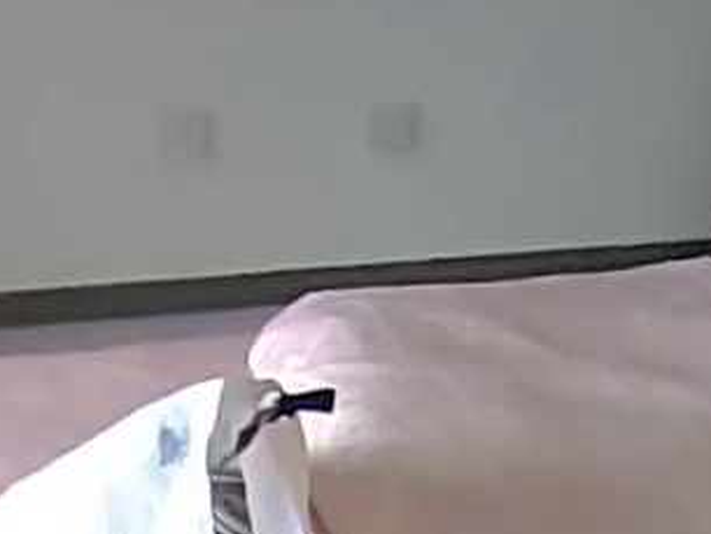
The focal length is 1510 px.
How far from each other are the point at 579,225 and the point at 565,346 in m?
0.957

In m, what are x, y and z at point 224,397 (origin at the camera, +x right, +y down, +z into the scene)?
(-0.094, 0.094, 1.085)

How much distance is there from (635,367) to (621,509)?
0.210 meters

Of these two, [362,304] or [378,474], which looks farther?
[362,304]

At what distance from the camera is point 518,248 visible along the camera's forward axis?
2.307m

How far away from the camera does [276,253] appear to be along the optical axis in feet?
7.139

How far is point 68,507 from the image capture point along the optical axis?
1.108 metres

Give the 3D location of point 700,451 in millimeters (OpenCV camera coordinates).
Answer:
(277, 148, 1217)

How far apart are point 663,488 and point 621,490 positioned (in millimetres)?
33

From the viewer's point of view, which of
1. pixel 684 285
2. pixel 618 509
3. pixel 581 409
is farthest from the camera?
pixel 684 285

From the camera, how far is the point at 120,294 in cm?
226.5

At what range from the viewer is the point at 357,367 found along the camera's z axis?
1.288 metres

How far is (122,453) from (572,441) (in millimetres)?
382

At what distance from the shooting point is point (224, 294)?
7.352 feet

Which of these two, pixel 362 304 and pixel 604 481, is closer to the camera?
pixel 604 481

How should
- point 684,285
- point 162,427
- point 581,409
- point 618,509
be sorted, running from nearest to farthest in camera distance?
point 162,427
point 618,509
point 581,409
point 684,285

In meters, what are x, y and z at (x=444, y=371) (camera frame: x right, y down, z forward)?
(0.075, 0.090, 1.290)

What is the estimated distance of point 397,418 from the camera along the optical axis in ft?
4.122

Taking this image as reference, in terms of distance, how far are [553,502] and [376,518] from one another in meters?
0.139

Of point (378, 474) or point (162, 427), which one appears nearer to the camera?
point (162, 427)

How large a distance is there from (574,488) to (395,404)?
0.552 feet

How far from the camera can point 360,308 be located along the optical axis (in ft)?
4.489

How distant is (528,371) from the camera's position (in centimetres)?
131.2
